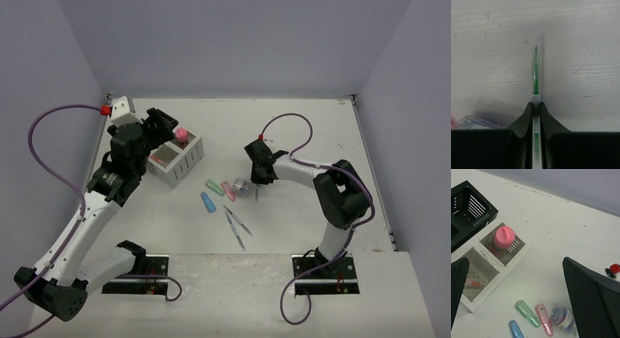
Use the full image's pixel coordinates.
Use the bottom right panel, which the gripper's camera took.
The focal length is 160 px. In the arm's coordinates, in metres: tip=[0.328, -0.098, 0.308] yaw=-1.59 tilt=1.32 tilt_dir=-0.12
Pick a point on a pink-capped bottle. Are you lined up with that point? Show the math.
Pink-capped bottle: at (503, 238)
Where the gripper would land if lowered vertically: (484, 293)
Gap right in the picture ≈ 0.023 m
Gap up in the picture ≈ 0.107 m
Picture right, in the arm's axes = (cos(yaw), sin(yaw)) = (cos(-1.59), sin(-1.59)) = (-0.019, -1.000)
Picture up, in the arm's axes = (-sin(yaw), cos(yaw)) = (1.000, -0.019)
Move = gap right × picture right + gap up × picture up = 0.023 × (-0.019, -1.000) + 0.107 × (1.000, -0.019) = (0.107, -0.025) m
Target = tip + move = (0.328, -0.098) + (0.107, -0.025) = (0.435, -0.123) m
Length of the move = √(0.107² + (-0.025)²) = 0.110 m
Lined up (within 0.02 m)? 0.110 ≥ 0.02, so no
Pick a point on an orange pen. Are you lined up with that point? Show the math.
Orange pen: at (474, 283)
Where the gripper would land if lowered vertically: (484, 293)
Gap right in the picture ≈ -0.013 m
Gap up in the picture ≈ 0.037 m
Picture right, in the arm's axes = (cos(yaw), sin(yaw)) = (cos(-1.59), sin(-1.59)) = (-0.019, -1.000)
Picture up, in the arm's axes = (-sin(yaw), cos(yaw)) = (1.000, -0.019)
Move = gap right × picture right + gap up × picture up = -0.013 × (-0.019, -1.000) + 0.037 × (1.000, -0.019) = (0.037, 0.012) m
Target = tip + move = (0.328, -0.098) + (0.037, 0.012) = (0.365, -0.086) m
Length of the move = √(0.037² + 0.012²) = 0.039 m
Lined up (within 0.02 m)? 0.039 ≥ 0.02, so no
